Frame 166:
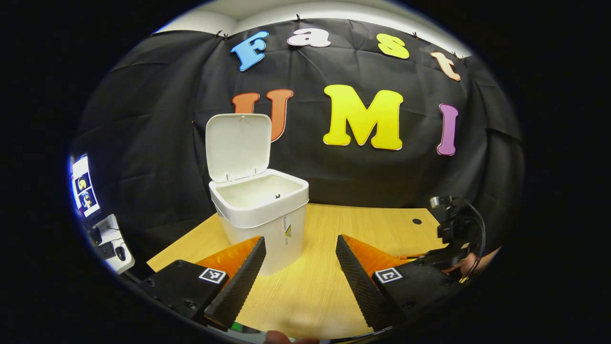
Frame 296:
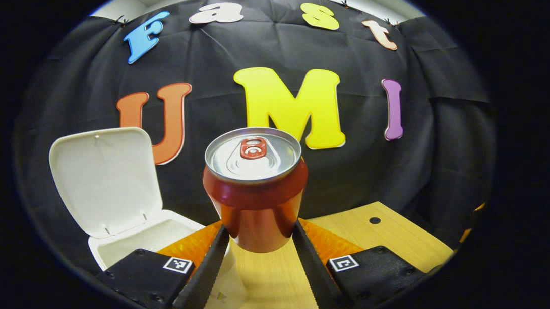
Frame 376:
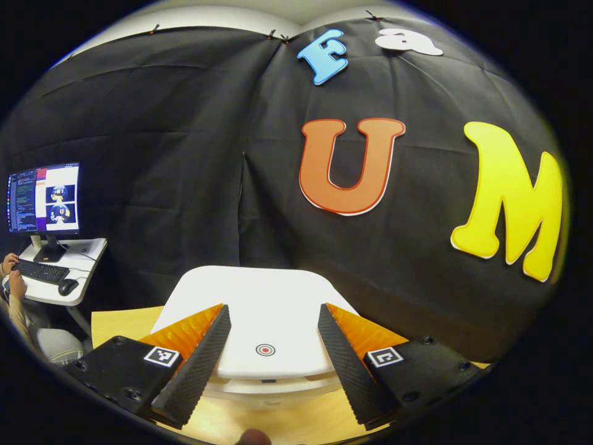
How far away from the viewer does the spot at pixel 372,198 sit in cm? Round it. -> About 43cm
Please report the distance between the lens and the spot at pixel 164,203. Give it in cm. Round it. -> About 66cm
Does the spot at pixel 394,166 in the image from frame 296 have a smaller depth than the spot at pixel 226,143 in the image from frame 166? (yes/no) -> No
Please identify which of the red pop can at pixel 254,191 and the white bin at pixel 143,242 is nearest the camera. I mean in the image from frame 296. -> The red pop can
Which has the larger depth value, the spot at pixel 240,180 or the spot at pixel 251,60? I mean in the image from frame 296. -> The spot at pixel 251,60
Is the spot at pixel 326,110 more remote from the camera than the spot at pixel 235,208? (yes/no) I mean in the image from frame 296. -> Yes
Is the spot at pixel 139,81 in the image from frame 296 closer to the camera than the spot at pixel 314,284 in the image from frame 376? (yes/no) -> No
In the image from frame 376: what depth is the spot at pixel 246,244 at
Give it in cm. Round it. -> About 80cm
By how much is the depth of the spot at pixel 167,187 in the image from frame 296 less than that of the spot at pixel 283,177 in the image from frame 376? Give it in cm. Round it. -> 19cm
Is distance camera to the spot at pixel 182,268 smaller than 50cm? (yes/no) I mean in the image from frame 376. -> No
